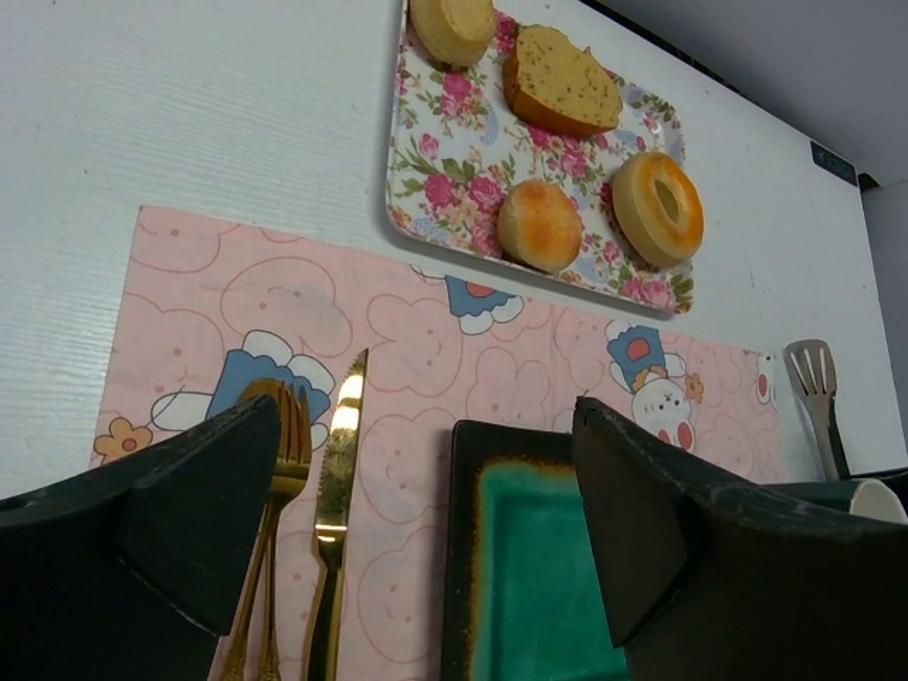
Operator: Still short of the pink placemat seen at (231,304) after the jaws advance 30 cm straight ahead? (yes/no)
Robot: No.
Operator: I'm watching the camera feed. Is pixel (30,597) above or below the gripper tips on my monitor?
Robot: Below.
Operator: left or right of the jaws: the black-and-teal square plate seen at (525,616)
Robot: right
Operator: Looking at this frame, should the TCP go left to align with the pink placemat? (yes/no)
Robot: Yes.
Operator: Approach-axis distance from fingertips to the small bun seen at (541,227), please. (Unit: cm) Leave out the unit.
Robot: 22.5
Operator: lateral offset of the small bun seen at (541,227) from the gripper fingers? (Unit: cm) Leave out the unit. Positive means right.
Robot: +7.1
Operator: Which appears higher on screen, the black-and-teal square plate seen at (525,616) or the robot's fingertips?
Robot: The robot's fingertips.
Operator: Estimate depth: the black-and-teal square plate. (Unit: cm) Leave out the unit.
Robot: 34.9
